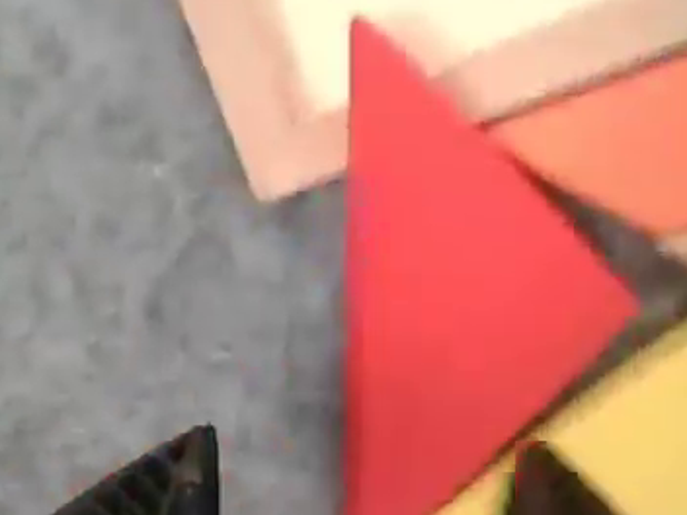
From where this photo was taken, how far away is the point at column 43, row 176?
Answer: Close to 13.4 centimeters.
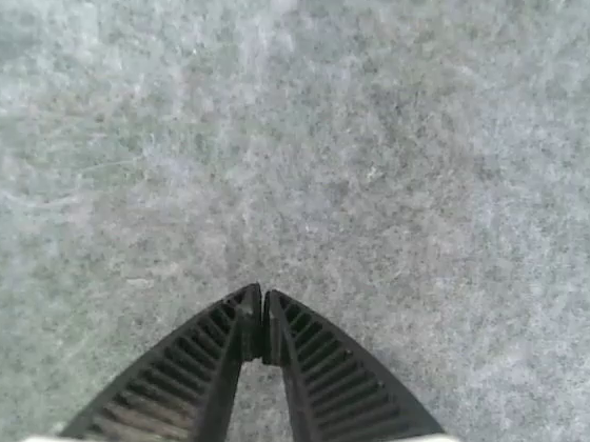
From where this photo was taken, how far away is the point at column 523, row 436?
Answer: Close to 14.9 centimeters.
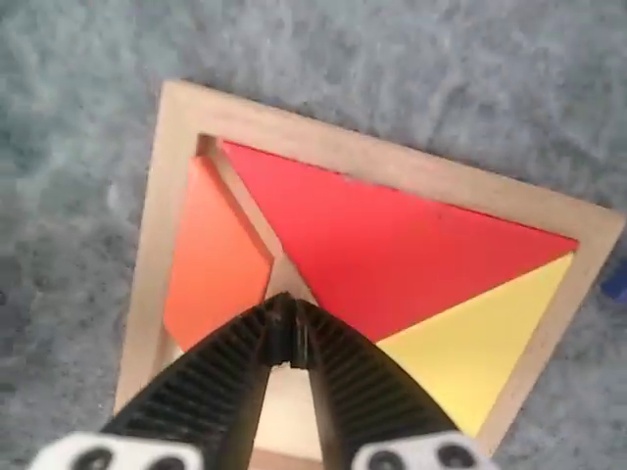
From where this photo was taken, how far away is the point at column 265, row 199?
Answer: Close to 11.0 centimeters.
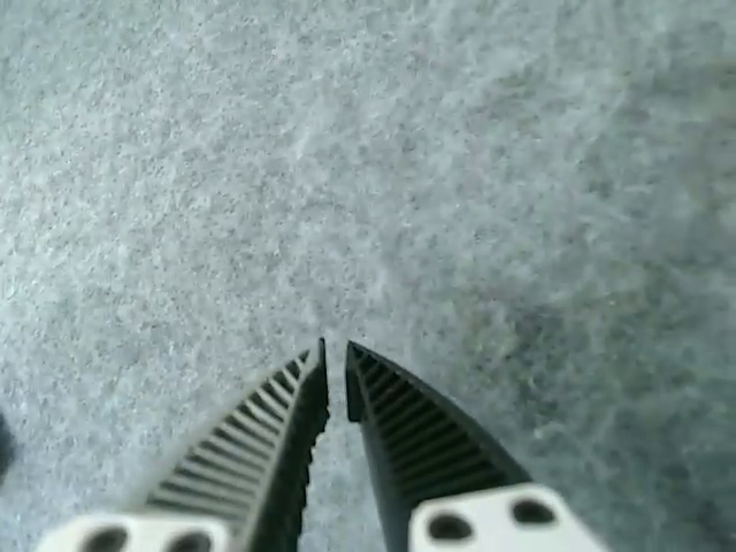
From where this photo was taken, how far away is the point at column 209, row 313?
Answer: Close to 19.5 centimeters.
